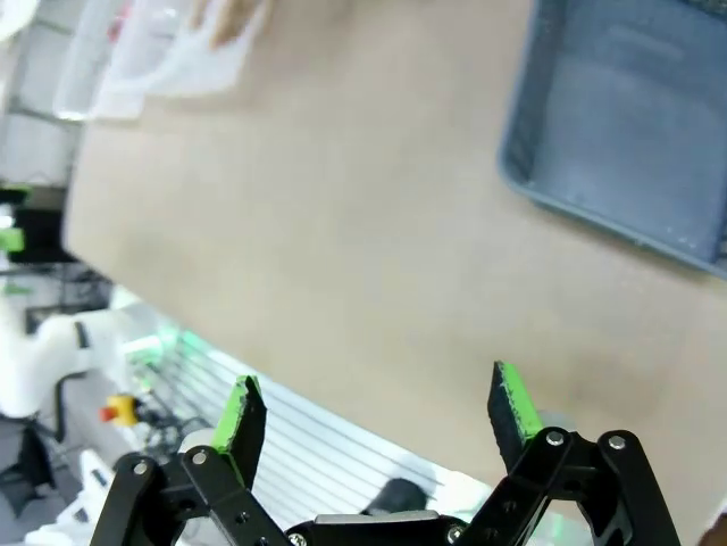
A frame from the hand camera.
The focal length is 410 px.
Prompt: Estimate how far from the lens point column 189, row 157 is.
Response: approx. 0.570 meters

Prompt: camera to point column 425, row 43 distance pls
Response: approx. 0.411 meters

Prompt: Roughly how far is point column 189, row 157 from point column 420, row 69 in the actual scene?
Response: approx. 0.369 meters

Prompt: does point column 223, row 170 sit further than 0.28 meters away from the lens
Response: yes

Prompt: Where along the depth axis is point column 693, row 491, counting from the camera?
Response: approx. 0.292 meters

